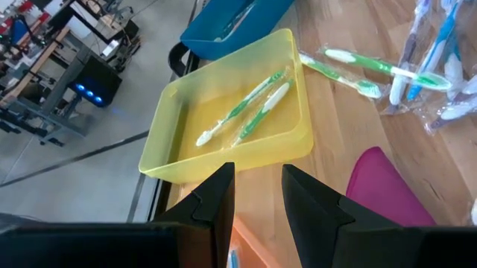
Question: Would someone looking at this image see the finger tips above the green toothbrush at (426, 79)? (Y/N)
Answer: N

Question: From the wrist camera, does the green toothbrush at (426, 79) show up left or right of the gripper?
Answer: Right

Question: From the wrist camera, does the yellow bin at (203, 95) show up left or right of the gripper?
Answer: Left

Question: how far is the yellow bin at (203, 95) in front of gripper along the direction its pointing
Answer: 14.5 inches

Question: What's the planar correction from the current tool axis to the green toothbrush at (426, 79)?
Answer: 7.0 inches to the right, 1.1 inches up

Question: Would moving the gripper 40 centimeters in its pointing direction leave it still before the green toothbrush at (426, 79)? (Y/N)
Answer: N

